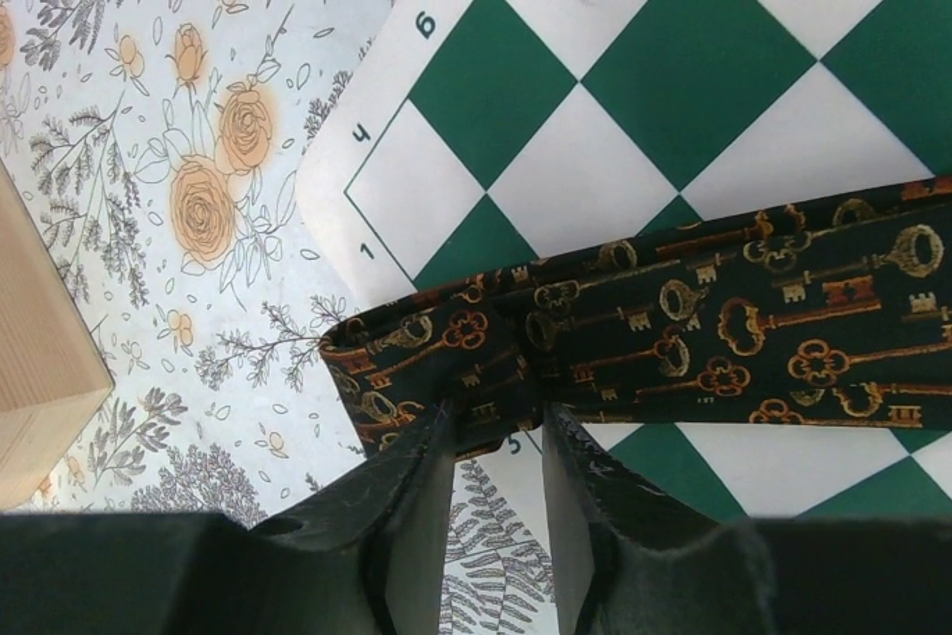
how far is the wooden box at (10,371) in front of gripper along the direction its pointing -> 7.1 cm
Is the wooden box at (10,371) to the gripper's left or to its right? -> left
